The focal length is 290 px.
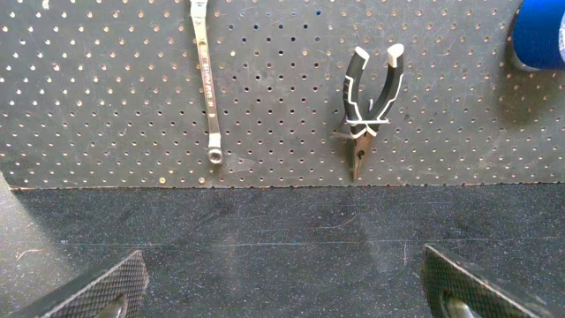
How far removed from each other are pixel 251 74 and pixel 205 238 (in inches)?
7.25

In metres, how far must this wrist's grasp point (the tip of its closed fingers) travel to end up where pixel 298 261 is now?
0.193

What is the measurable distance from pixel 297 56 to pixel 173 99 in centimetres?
14.8

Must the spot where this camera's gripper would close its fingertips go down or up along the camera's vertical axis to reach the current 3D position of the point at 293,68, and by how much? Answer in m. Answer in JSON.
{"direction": "up", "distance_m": 0.136}

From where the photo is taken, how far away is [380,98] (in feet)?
0.985

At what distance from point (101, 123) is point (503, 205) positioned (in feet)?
1.633

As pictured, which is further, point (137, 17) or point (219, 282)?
point (137, 17)

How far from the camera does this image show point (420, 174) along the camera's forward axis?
37.4cm

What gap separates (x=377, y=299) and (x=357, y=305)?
0.019 metres

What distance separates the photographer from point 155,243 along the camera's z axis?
300mm

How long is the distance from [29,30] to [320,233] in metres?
0.373

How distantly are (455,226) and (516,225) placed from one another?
6.8 centimetres

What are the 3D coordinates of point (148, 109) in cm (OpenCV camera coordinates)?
(-14.9, -5.8, 33.3)

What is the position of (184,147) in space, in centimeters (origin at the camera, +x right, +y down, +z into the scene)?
(-11.3, -1.6, 35.5)

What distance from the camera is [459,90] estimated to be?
325 millimetres

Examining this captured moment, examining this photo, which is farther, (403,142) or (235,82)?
(403,142)

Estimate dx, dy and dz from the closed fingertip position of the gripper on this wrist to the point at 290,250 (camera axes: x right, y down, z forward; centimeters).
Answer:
(1.4, 5.6, 19.4)

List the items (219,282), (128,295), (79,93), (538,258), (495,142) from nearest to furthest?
(128,295) < (219,282) < (538,258) < (79,93) < (495,142)

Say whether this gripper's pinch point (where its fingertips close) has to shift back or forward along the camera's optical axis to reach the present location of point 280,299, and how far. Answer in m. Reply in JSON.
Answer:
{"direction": "forward", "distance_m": 0.147}

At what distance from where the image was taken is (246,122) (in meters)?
0.341

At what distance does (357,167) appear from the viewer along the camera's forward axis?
14.43 inches

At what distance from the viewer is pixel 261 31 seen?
0.297 meters

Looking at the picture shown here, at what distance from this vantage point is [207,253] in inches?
11.36

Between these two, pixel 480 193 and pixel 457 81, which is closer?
pixel 457 81

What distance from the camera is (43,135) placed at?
1.140ft

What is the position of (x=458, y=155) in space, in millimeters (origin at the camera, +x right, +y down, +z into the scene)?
(232, -5, 362)

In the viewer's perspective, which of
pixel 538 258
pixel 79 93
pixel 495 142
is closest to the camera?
pixel 538 258
